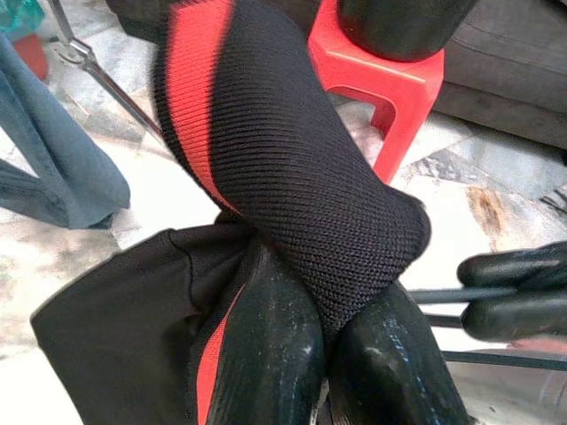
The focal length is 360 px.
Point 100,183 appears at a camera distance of 0.57 m.
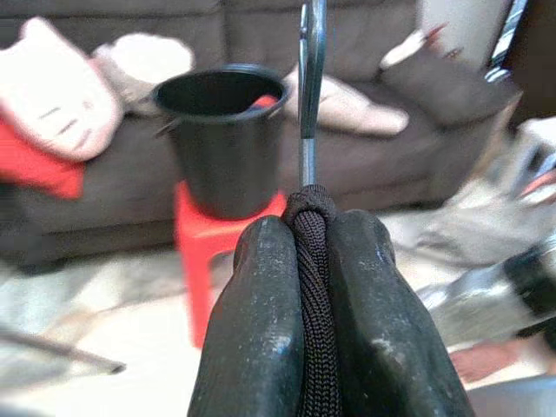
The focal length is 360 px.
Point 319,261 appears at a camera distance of 0.08 m.
